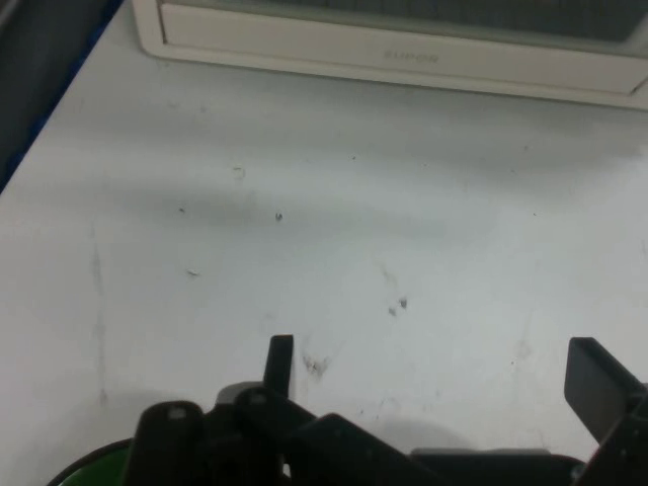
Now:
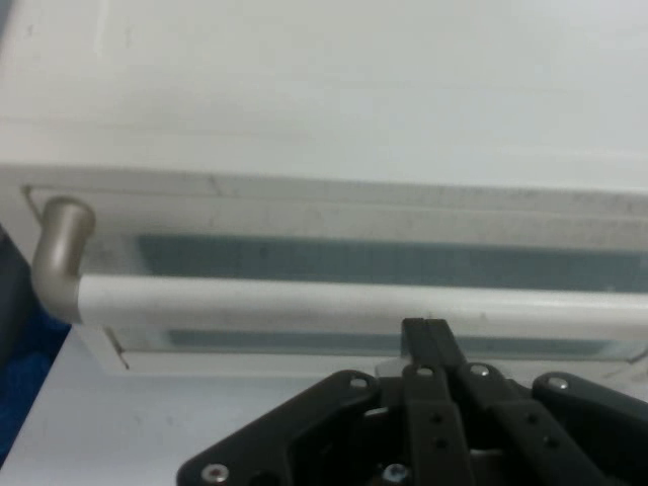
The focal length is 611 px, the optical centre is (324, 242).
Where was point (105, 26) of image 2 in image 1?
out of view
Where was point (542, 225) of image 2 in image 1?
out of view
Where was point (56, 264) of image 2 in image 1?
out of view
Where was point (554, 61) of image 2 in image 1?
out of view
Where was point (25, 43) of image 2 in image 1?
out of view
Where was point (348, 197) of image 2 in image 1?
out of view
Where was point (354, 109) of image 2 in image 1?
out of view
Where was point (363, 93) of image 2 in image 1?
out of view
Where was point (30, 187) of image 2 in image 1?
out of view
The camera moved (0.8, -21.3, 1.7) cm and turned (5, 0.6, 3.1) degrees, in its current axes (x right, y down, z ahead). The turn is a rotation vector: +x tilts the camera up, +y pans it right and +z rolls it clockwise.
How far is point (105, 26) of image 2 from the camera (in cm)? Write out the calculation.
Same point in image 1: out of view, so can't triangulate
Depth by eye ≈ 28.5 cm
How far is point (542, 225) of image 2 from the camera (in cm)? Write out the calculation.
Same point in image 1: out of view, so can't triangulate
Depth by eye ≈ 28.7 cm
